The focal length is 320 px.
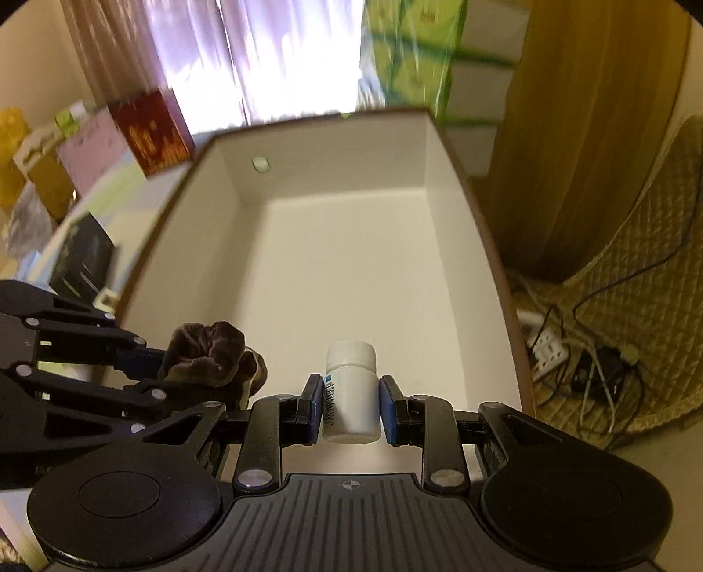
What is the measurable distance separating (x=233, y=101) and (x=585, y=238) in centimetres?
149.2

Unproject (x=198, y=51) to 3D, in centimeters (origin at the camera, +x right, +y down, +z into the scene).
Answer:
(-67.9, -114.2, 103.3)

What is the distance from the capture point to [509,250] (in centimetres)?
73.9

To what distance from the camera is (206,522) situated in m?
0.042

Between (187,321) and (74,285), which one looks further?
(74,285)

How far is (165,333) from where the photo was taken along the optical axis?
0.765 ft

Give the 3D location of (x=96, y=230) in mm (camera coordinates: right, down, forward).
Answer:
(-367, -109, 363)

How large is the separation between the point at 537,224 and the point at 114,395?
79.3cm

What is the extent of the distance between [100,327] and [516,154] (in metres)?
0.682

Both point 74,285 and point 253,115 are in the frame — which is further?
point 253,115

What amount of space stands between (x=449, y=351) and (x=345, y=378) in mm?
155

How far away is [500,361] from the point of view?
0.162 meters

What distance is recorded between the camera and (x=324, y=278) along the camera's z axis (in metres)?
0.324

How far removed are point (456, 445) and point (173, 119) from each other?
62.0 cm

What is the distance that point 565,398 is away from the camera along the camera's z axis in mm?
514

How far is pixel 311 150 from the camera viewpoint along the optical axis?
34.2 centimetres

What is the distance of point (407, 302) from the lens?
29.8cm

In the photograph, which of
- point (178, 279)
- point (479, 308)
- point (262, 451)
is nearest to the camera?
point (262, 451)

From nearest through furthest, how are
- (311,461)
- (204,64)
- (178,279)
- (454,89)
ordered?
1. (311,461)
2. (178,279)
3. (454,89)
4. (204,64)

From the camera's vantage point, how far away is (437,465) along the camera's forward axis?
0.062 m

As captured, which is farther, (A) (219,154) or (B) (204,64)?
(B) (204,64)

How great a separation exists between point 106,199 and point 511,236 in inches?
35.61

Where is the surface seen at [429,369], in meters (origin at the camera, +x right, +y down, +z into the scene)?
(0.065, 0.052, 0.258)
